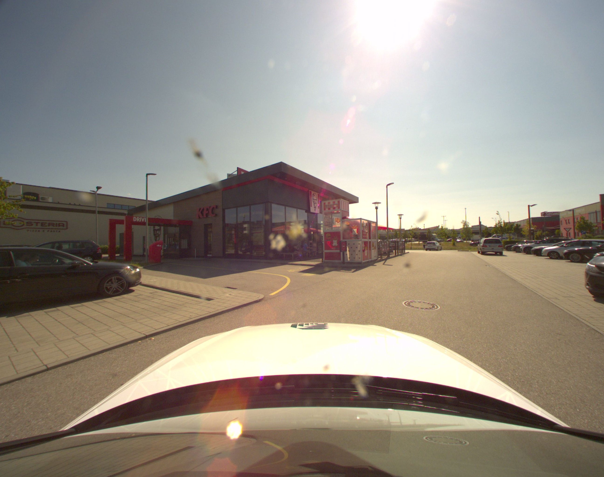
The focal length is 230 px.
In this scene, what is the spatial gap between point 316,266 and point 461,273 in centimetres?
672

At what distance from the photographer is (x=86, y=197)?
35663 mm

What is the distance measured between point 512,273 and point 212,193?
20.5m

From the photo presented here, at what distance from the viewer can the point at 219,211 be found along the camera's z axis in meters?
19.0

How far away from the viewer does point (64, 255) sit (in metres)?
5.64

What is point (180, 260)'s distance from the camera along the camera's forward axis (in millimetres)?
18006

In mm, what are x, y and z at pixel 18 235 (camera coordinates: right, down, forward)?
(-35195, -179, 27689)

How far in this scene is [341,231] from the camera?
1327cm

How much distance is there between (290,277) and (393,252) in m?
15.4

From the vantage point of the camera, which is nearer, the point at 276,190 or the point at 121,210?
the point at 276,190

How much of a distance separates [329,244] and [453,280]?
6823mm

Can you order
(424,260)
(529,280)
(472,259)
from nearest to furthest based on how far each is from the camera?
1. (529,280)
2. (424,260)
3. (472,259)

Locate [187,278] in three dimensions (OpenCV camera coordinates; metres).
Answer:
(-4.82, 1.64, 9.15)

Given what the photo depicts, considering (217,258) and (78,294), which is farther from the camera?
(217,258)

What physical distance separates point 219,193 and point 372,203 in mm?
12414

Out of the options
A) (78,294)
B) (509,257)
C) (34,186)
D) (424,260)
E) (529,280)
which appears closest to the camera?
(78,294)

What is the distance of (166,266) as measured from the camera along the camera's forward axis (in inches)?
530

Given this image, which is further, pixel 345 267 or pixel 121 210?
pixel 121 210

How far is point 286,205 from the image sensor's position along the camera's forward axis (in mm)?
17765

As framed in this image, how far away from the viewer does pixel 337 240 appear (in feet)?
44.2

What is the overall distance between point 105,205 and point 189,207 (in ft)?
90.8

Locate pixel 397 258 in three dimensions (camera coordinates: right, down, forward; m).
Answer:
(6.85, 1.61, 16.99)

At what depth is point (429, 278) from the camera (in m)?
8.61
